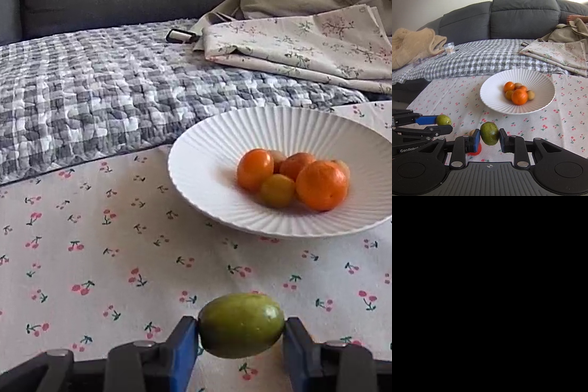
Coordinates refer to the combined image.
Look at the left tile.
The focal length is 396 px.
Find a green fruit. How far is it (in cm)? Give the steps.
Pixel: (241, 325)
Opposite edges: (239, 292), (244, 358)
Span in pixels = √((244 − 239)² + (358 − 292)²) = 66 px
True span ≈ 2.4 cm
Depth = focal length × true span ÷ span in pixels = 396 × 2.4 ÷ 66 = 14.4 cm
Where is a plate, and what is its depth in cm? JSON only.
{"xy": [374, 153], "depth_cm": 36.2}
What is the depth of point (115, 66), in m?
0.47
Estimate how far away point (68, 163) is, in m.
0.38
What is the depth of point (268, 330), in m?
0.14
